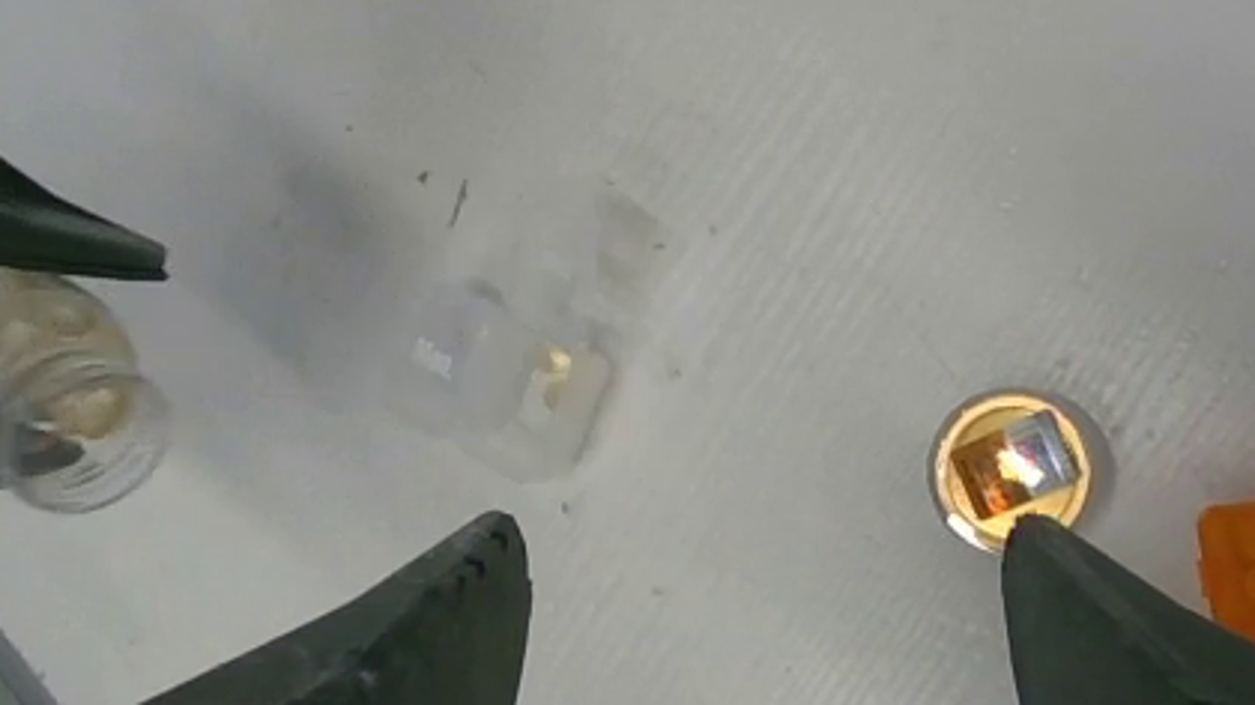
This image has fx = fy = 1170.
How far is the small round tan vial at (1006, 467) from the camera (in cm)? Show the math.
True size: about 4.1 cm
Edge pixels: (933, 492), (1100, 436)
Size in the image = sqrt((1100 - 933)^2 + (492 - 436)^2) = 176 px
Depth = focal length * true size / size in the image = 1170 * 4.1 / 176 = 27.3 cm
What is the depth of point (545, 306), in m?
0.336
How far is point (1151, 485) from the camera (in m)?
0.268
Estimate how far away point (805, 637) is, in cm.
29.9
